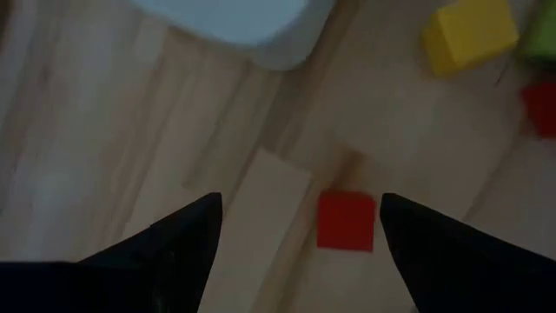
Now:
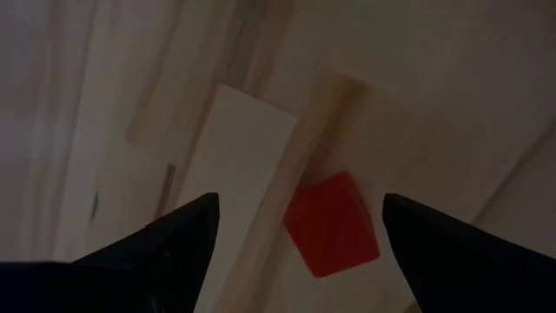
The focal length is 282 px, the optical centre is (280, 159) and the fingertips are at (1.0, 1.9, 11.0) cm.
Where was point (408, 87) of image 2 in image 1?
[394, 153]
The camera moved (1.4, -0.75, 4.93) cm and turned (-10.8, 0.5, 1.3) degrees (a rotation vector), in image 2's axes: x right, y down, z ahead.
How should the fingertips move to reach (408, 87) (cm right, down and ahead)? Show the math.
Same point in image 1: (394, 153)
Lens distortion: small
Without the rotation = (394, 153) rotated by (10.8, -0.5, -1.3) degrees = (393, 96)
Shift in x = 393 − 408 = -15 px
Pixels from centre = 393 − 280 = 113 px
Depth = (focal length × move right − pixels from centre × move ahead) ÷ shift = (282 × 1.4 − 113 × 4.93) ÷ (-15) = (394.8 − 557.09) ÷ (-15) = -162.29 ÷ (-15) = 10.8 cm
Right of the camera = (x − centre x) × depth ÷ focal length = (408 − 280) × 10.8 ÷ 282 = 4.9 cm
Down from the camera = (y − centre y) × depth ÷ focal length = (87 − 159) × 10.8 ÷ 282 = -2.8 cm
Offset = (right, down, depth) − fingertips = (4.9, -2.8, 10.8) − (1.0, 1.9, 11.0) = (3.9, -4.7, -0.2) cm
Would the fingertips close on that exact spot? no
